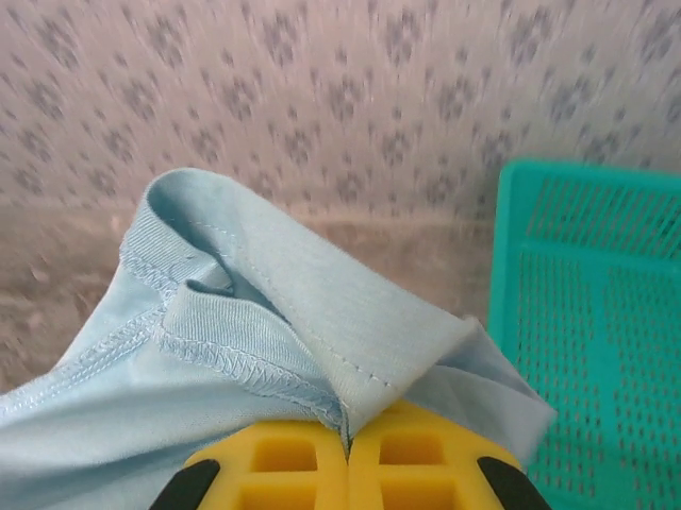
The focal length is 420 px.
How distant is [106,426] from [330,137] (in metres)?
0.435

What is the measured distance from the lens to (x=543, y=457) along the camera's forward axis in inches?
14.61

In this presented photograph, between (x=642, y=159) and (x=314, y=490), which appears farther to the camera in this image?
(x=642, y=159)

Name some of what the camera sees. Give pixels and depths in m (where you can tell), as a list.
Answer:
- basket (596,319): 0.447 m
- t-shirt (266,308)

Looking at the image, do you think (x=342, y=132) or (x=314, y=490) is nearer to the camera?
(x=314, y=490)

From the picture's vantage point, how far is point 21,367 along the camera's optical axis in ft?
1.492

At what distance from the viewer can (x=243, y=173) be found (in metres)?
0.542

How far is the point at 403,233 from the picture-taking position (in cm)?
53.8

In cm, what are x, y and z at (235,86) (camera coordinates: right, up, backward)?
(-11.4, 18.1, -44.3)

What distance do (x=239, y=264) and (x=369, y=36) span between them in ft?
1.216

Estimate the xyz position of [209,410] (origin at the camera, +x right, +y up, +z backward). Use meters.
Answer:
(-0.026, -0.031, -0.082)

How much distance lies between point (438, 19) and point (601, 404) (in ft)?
1.283

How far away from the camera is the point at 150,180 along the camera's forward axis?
22.33 inches

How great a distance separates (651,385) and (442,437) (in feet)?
1.474

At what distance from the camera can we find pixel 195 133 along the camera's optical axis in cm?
49.7

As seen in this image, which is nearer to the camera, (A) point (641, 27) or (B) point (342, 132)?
(A) point (641, 27)

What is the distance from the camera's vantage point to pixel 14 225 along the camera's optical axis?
0.587 meters

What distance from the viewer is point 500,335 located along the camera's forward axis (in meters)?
0.335
